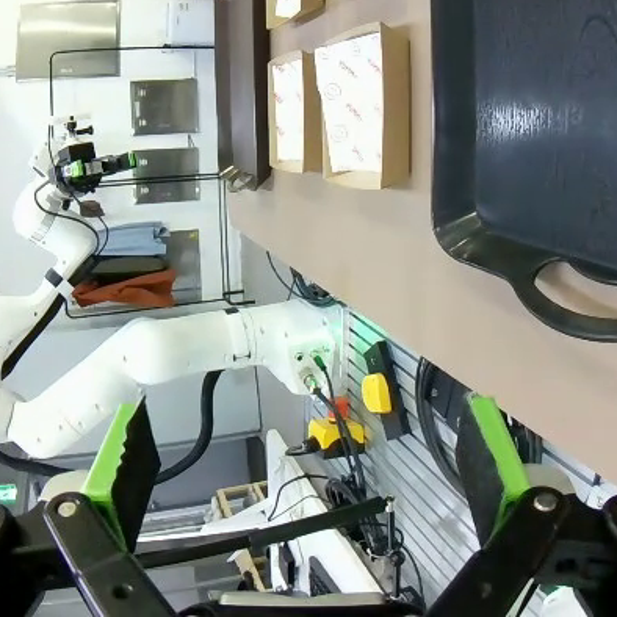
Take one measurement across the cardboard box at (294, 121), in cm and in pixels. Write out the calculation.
Real size: about 14.9 cm
Edges: (292, 52), (296, 171)
Apparent size = sqrt((296 - 292)^2 + (171 - 52)^2) = 119 px
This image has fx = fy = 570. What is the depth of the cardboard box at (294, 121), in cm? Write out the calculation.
Distance from the camera = focal length * real size / apparent size = 570 * 14.9 / 119 = 71.4 cm
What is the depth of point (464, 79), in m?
0.375
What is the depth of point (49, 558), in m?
0.093
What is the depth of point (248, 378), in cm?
456.9
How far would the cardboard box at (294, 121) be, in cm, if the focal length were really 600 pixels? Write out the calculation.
Distance from the camera = focal length * real size / apparent size = 600 * 14.9 / 119 = 75.1 cm
